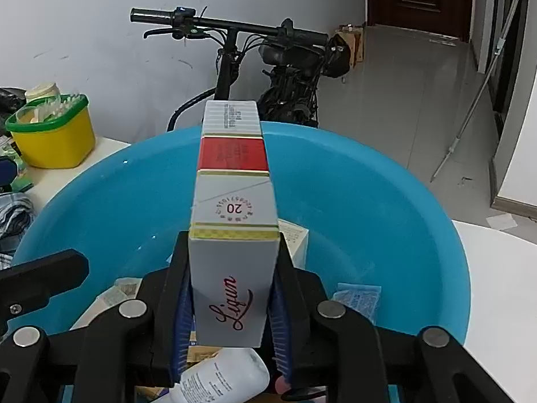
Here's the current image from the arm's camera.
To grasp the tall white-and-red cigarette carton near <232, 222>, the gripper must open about 22 millimetres.
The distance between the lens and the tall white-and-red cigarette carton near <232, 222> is 86 millimetres.
